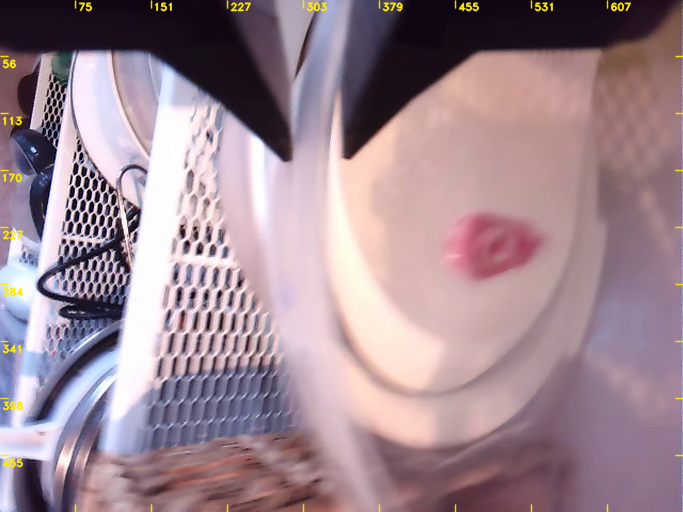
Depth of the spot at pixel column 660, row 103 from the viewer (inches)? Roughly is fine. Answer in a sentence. It's roughly 13 inches from the lens.
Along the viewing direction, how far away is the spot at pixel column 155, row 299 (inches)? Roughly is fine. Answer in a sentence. It's about 10 inches away.
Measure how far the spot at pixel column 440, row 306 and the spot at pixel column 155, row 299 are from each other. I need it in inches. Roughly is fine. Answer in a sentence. They're about 6 inches apart.
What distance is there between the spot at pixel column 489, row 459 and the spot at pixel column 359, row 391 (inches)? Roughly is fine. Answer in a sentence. It comes to 5 inches.
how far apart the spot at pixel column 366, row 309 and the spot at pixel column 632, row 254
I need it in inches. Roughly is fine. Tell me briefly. 10 inches
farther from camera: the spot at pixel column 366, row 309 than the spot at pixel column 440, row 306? No.
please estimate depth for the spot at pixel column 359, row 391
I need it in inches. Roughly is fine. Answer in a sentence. It's roughly 7 inches from the lens.
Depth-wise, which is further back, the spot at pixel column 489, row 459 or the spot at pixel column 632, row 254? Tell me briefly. The spot at pixel column 632, row 254, I'd say.
